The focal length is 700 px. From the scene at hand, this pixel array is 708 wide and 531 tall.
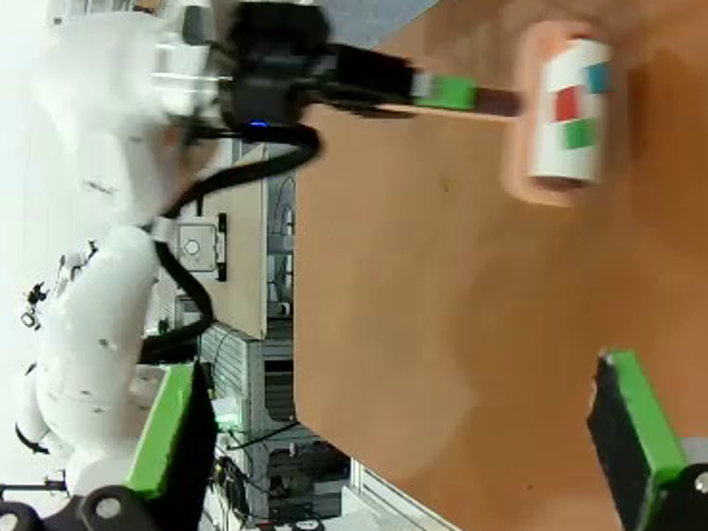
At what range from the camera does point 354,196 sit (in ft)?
3.308

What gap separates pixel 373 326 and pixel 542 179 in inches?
19.16

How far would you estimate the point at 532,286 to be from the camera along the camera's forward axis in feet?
1.981

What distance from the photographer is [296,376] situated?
1259mm

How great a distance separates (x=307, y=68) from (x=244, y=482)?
1.822 metres

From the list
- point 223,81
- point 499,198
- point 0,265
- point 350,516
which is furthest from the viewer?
point 0,265

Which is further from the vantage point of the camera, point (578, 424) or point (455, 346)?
point (455, 346)

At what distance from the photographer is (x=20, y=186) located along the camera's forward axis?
127.49 inches

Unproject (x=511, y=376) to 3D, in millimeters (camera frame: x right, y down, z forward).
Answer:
(146, 106, 634)

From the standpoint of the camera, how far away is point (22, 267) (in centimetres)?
325.0

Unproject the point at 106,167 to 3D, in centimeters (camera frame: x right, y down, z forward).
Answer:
(-19.9, -7.5, 52.9)

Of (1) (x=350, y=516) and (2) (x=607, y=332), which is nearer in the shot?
(2) (x=607, y=332)

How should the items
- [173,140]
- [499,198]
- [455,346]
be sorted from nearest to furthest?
1. [173,140]
2. [499,198]
3. [455,346]

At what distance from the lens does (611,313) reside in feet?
1.659

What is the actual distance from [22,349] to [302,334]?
2.587 meters

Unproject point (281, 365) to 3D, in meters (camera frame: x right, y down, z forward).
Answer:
(-0.214, 0.292, 2.012)

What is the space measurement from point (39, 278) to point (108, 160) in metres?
3.107

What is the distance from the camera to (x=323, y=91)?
1.543 ft

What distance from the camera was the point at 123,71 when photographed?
0.493 m

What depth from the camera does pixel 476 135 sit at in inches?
27.15

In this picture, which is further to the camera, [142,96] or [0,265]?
[0,265]

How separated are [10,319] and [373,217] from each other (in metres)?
2.904

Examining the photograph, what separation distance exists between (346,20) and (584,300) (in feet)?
8.497
